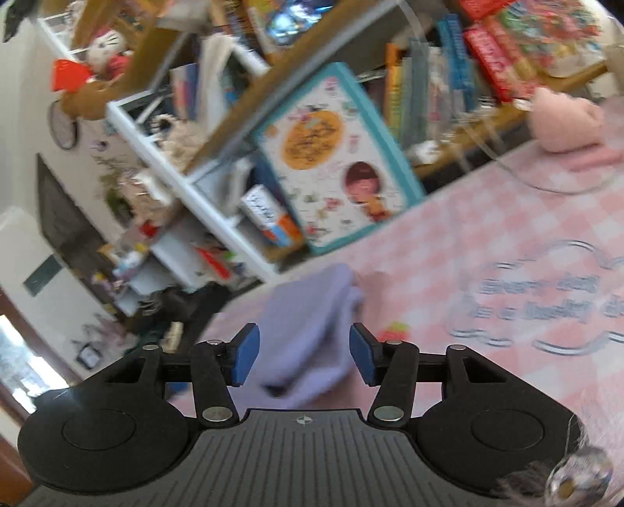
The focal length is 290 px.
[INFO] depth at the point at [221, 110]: 52.3 cm.
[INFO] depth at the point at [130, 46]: 47.3 cm.
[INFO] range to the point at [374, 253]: 42.5 cm.
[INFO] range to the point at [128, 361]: 7.2 cm.
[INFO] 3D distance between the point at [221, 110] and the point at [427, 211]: 43.7 cm.
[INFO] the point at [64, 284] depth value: 201.4 cm.
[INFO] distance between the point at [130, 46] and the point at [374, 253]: 73.6 cm.
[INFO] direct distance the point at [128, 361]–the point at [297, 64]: 53.7 cm.
